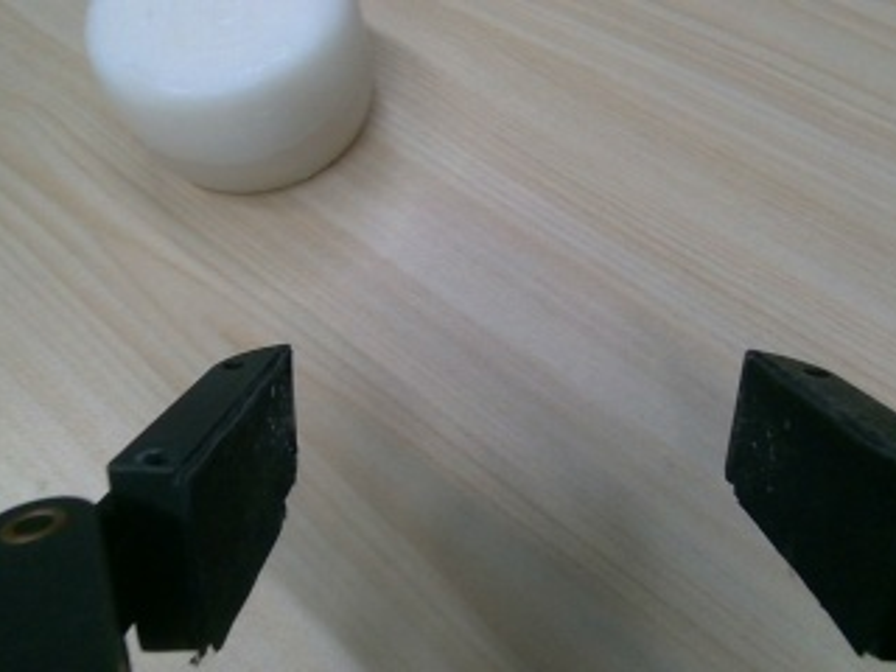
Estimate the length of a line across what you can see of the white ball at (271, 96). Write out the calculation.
True span ≈ 6.0 cm
Edge pixels: (110, 96), (371, 96)
Span in pixels = 371 − 110 = 261 px
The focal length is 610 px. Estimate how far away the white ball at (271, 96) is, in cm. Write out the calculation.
Distance = focal length × true span / span in pixels = 610 × 6.0 / 261 = 14.0 cm
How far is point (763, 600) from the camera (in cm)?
12.4
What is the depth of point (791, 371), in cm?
8.5
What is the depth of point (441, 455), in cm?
13.7
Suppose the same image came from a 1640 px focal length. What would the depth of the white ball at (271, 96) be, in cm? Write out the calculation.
Distance = focal length × true span / span in pixels = 1640 × 6.0 / 261 = 37.7 cm
